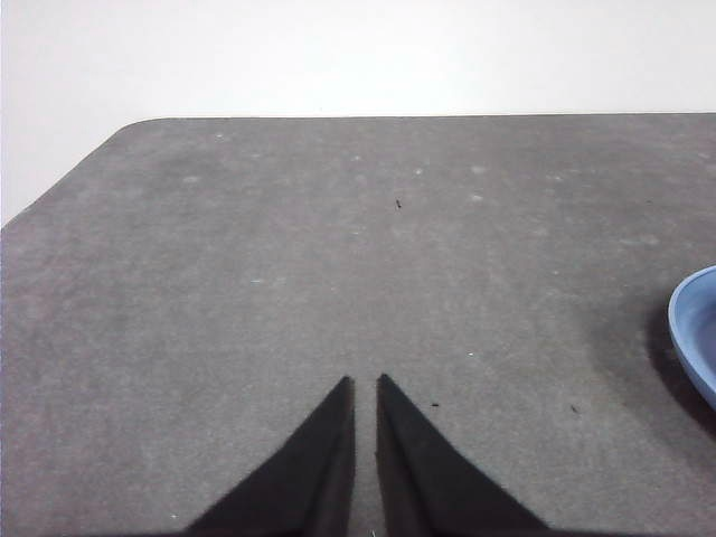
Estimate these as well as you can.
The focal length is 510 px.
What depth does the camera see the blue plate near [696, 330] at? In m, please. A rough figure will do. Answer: About 0.31 m.
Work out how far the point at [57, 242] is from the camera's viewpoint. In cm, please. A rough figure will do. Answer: About 42 cm.
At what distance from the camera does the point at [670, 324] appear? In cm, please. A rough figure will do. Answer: About 28 cm.
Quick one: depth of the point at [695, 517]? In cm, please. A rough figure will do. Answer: About 22 cm.
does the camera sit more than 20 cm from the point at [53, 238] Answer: Yes.
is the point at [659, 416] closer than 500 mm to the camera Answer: Yes.
